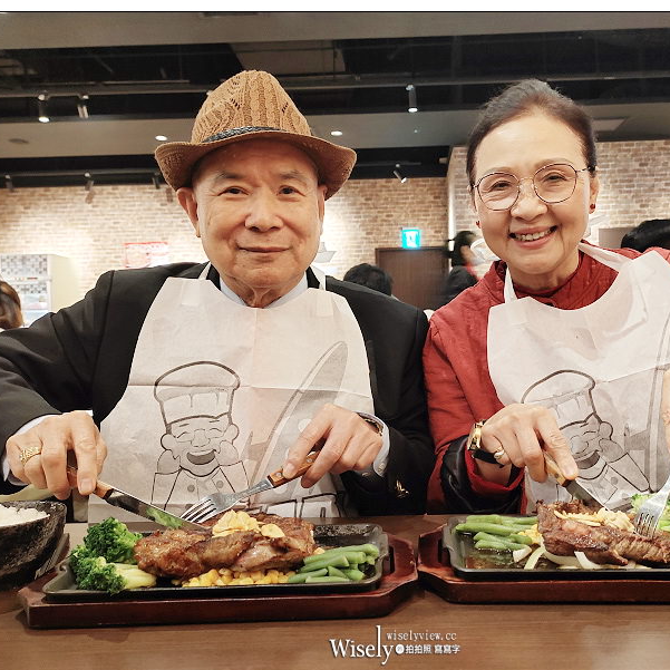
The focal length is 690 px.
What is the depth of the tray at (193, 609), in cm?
60.8
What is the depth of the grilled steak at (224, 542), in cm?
61.8
